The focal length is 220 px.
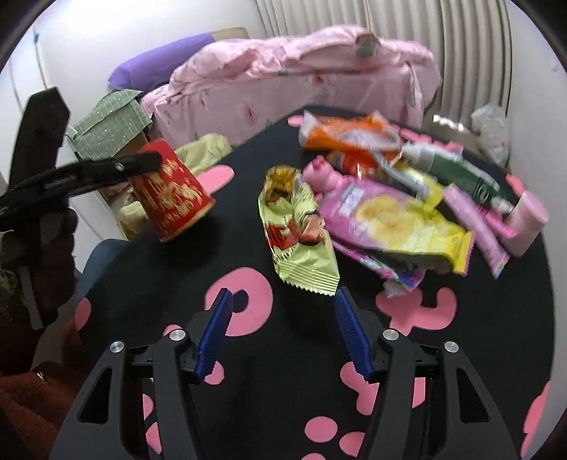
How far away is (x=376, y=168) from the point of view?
0.209 meters

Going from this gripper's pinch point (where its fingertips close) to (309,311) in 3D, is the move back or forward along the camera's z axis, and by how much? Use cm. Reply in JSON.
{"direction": "forward", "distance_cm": 2.9}

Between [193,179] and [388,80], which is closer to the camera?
[193,179]

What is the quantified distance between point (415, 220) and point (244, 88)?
2.315 ft

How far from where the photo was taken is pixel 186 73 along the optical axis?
72.0 centimetres

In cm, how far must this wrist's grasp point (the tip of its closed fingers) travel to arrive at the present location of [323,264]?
3.1

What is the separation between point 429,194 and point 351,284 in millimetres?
136

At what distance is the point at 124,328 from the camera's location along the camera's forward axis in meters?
0.157

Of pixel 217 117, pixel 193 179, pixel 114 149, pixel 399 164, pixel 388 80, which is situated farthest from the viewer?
pixel 114 149

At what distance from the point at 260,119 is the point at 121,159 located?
0.648m

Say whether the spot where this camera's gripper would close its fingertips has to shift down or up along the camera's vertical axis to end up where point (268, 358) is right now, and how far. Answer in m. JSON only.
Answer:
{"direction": "down", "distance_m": 0.049}

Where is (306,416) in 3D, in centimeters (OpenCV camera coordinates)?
(1.5, 12.0, 11.0)

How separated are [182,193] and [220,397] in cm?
16.4

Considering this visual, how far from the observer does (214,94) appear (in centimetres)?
71.2

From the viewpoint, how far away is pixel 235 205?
24.1 cm

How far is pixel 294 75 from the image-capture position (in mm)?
471

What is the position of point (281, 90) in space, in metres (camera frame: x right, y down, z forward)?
(-0.006, -0.430, 0.532)

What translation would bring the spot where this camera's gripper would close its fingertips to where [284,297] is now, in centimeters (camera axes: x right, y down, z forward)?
(-0.1, 1.0, 3.9)

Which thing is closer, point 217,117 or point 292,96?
point 292,96

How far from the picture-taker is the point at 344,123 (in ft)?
0.910

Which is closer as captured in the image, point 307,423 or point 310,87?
point 307,423

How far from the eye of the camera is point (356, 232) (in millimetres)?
162

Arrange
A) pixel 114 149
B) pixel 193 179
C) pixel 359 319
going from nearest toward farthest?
pixel 359 319
pixel 193 179
pixel 114 149

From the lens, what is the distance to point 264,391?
12.4 cm

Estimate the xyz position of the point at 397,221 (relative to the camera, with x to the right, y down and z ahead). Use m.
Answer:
(0.091, -0.013, 0.158)

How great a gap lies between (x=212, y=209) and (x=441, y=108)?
2299 millimetres

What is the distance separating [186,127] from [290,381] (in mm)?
1277
